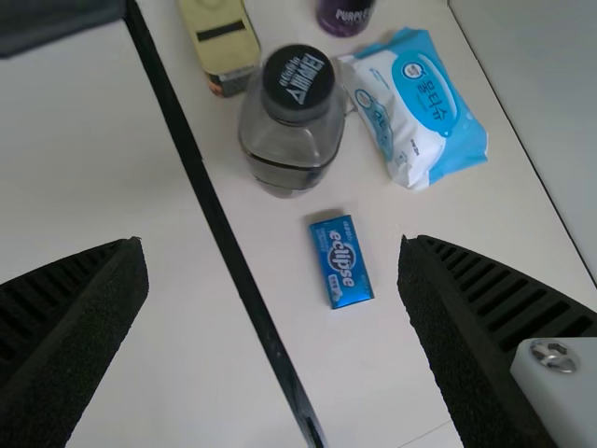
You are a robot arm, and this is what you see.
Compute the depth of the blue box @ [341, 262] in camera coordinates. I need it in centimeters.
32.2 cm
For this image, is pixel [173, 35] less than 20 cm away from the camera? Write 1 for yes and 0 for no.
0
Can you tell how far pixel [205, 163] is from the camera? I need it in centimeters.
35.2 cm
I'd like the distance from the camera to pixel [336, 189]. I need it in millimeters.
356 mm
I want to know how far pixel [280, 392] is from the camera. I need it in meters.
0.328 m
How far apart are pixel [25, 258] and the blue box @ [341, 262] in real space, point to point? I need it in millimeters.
285 mm
